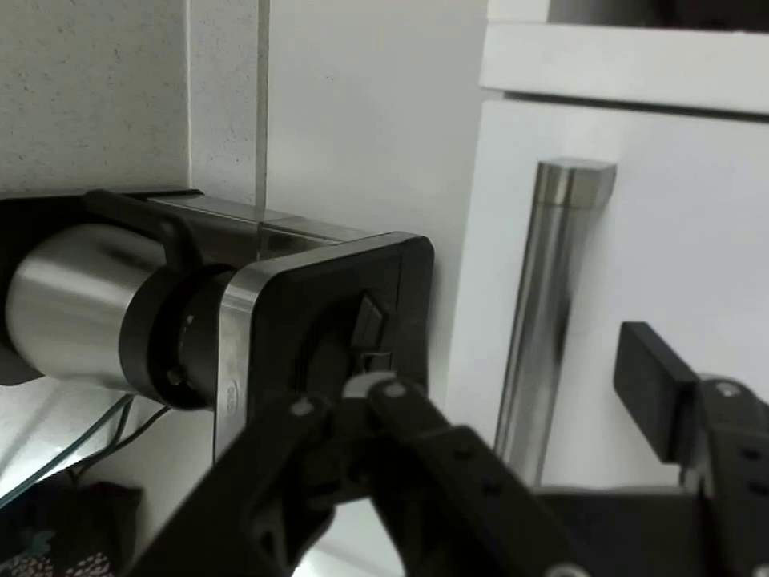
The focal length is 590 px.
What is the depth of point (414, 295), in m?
0.58
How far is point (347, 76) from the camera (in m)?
0.62
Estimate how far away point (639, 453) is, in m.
0.19
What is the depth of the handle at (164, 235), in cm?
53.4
